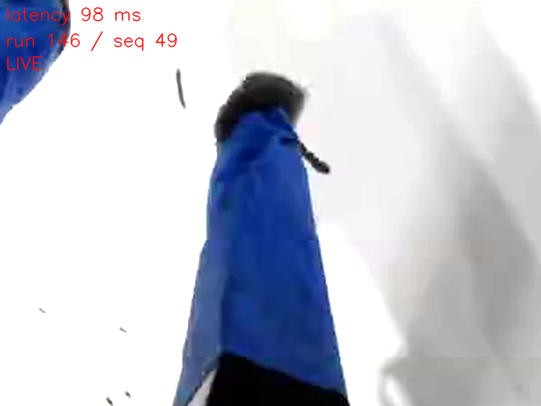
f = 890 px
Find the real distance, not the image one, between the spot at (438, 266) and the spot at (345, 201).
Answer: 28 mm
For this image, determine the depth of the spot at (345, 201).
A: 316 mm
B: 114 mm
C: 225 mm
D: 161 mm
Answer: C
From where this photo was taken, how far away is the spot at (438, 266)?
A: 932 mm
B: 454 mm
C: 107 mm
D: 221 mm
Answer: D
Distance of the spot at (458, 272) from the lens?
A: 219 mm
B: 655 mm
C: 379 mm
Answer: A
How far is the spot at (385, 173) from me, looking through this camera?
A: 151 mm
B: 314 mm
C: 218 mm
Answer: C
